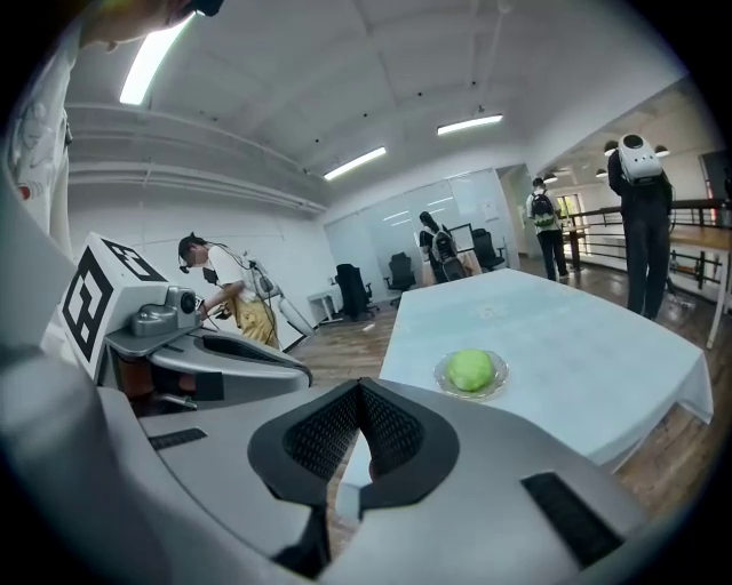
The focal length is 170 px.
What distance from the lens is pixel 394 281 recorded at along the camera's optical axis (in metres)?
3.70

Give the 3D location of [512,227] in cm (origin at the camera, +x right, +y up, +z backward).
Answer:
(330.3, 145.8, -305.0)

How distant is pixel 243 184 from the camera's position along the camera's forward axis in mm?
1953

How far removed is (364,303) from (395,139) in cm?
359.0

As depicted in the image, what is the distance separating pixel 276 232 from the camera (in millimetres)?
3034

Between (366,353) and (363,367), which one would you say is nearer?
(363,367)

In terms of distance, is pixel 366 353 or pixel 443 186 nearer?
pixel 366 353

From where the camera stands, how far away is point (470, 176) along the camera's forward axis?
310.1 cm

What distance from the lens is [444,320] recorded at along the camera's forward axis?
63.3 cm

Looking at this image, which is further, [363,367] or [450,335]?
[363,367]

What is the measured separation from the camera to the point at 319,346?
2.58 metres

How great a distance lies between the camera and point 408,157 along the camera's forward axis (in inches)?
129.65

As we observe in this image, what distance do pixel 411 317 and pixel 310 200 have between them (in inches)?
160.02

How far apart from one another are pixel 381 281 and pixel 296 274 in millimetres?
1924

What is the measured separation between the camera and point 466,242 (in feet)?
8.71

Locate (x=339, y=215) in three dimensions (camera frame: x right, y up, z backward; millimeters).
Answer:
(-654, 1935, -4073)

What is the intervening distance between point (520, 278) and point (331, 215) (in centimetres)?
424.5
